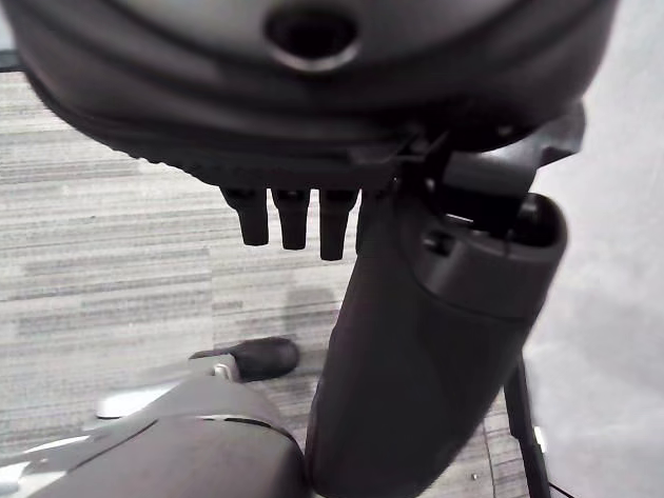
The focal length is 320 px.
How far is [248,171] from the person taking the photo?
2.65 inches

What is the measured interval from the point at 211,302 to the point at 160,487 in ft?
1.63

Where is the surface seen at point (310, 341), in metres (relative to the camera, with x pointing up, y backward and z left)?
(-0.175, -0.589, 0.042)

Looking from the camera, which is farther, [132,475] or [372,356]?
[132,475]

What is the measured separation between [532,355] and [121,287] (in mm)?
764

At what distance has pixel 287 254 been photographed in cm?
62.5

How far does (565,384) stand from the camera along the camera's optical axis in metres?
0.51

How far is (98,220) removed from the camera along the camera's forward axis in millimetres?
601

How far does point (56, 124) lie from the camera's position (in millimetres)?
636

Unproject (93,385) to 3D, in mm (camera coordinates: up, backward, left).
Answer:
(-237, -533, 412)

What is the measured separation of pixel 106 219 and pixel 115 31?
0.69 metres

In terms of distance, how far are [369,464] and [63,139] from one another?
2.685 ft

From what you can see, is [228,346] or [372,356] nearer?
[372,356]

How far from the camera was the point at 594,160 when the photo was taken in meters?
0.44

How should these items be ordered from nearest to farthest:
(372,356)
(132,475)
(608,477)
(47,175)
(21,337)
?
(372,356) → (132,475) → (608,477) → (21,337) → (47,175)

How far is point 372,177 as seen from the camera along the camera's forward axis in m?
0.06

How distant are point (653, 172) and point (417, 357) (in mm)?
481

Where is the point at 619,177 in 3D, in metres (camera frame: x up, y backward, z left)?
(0.092, -0.409, -0.367)

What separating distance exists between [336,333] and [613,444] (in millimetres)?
584

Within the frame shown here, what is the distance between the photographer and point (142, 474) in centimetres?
12.5

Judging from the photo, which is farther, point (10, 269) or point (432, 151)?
point (10, 269)

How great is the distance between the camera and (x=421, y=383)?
2.75 inches

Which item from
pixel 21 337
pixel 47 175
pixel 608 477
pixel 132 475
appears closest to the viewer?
pixel 132 475
